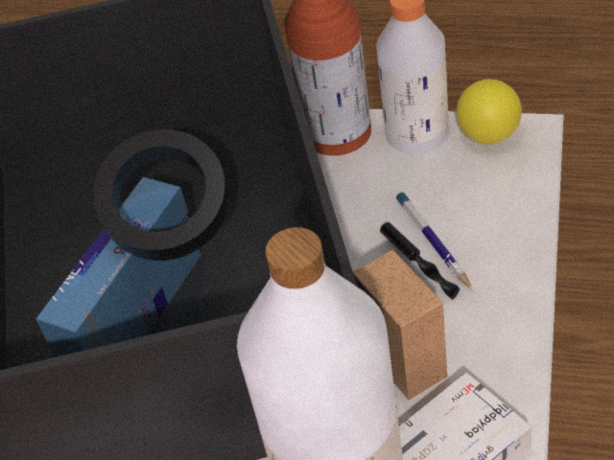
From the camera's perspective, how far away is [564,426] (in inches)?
66.85

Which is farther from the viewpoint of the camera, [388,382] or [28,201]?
[28,201]

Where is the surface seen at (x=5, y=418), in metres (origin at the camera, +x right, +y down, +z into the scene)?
(-0.208, 0.130, 0.773)

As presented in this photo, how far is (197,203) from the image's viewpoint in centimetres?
106.5

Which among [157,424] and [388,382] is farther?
[157,424]

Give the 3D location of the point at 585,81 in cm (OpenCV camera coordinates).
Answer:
(54.8, -29.1, 220.8)

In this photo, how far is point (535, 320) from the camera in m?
0.928

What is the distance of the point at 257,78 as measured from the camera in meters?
1.106

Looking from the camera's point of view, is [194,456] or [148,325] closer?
[194,456]

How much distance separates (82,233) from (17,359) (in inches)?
5.80

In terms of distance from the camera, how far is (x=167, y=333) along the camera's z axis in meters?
0.749

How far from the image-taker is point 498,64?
2.275 meters

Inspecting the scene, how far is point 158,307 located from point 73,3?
1.792m

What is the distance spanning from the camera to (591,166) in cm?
205.3

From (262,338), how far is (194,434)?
232 millimetres

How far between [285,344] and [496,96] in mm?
491

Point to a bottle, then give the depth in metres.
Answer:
(318, 360), 0.617 metres

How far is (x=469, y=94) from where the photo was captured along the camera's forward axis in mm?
1042
